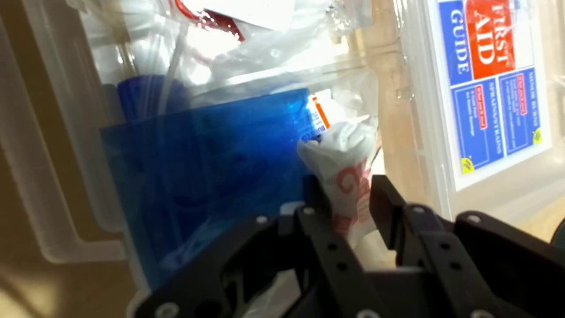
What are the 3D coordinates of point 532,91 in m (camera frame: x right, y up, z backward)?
(0.192, 0.053, -0.251)

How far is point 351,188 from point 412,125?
78 mm

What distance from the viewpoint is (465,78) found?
0.215m

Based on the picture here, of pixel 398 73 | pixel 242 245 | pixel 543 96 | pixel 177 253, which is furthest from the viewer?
pixel 543 96

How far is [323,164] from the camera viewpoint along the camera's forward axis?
14.9 centimetres

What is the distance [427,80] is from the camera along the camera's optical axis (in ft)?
0.654

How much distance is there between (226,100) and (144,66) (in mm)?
56

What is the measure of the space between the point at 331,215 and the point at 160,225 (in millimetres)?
80

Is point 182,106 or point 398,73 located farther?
point 398,73

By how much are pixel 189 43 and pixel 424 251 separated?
166 mm

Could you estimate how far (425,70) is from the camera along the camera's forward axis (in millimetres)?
200

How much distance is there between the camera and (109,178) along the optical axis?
0.146m

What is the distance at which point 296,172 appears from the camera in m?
0.197

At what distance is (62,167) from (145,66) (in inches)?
2.77

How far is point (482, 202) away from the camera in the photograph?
235 millimetres

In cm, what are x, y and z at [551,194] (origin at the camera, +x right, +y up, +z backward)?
(21.6, -2.9, -26.3)

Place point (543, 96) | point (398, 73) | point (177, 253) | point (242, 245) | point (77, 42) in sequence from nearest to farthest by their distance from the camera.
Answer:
point (242, 245)
point (177, 253)
point (77, 42)
point (398, 73)
point (543, 96)

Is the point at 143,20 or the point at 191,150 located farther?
the point at 143,20

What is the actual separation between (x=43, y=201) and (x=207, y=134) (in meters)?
0.084

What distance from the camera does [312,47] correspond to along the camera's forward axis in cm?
19.7

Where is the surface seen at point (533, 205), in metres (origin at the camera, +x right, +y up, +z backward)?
(0.209, -0.039, -0.272)

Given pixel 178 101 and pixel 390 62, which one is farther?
pixel 390 62

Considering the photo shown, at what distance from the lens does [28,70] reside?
15.2 centimetres
